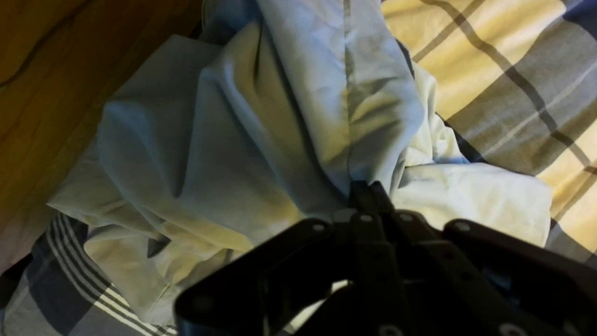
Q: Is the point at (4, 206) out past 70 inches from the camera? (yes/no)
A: no
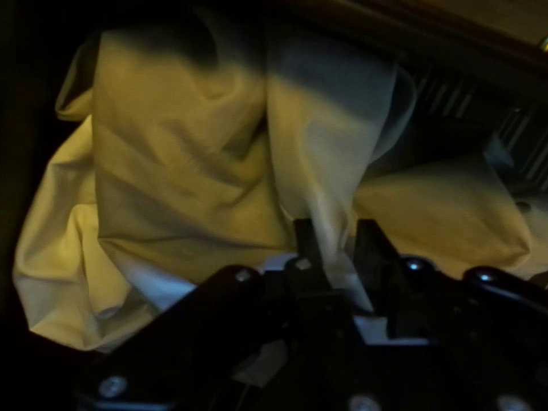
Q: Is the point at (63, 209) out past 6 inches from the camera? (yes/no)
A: yes
